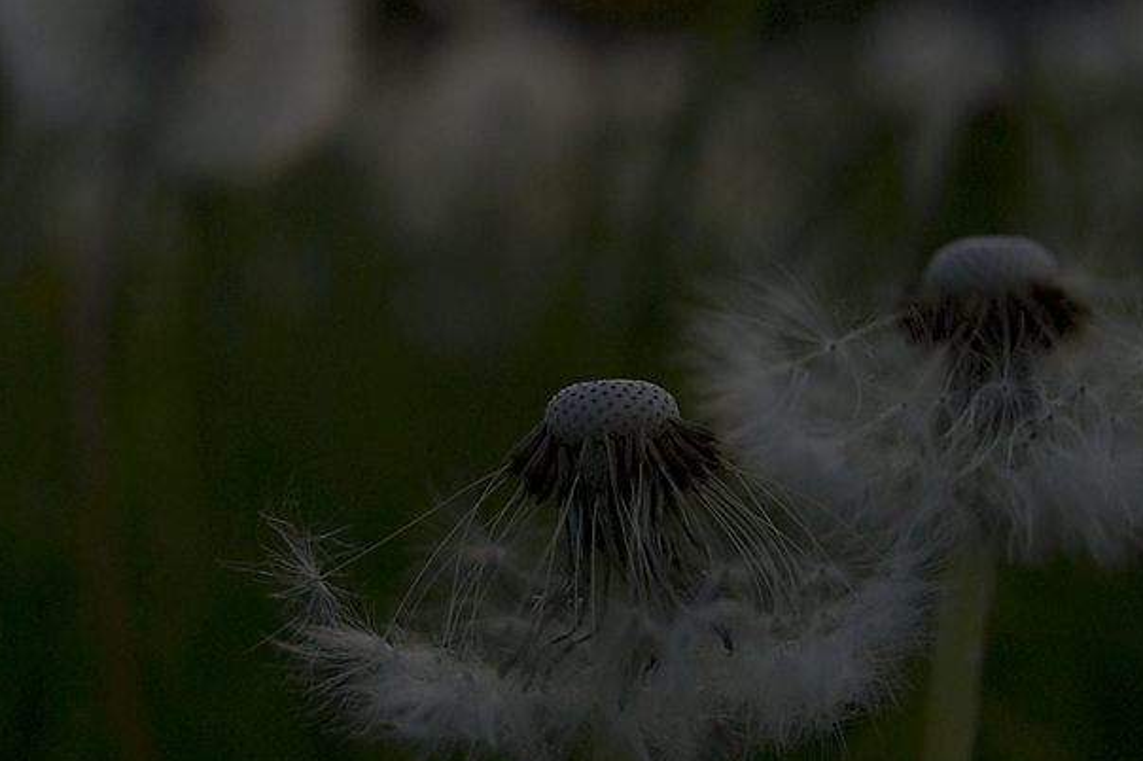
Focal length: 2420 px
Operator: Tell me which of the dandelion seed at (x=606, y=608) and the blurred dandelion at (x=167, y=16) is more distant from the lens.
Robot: blurred dandelion
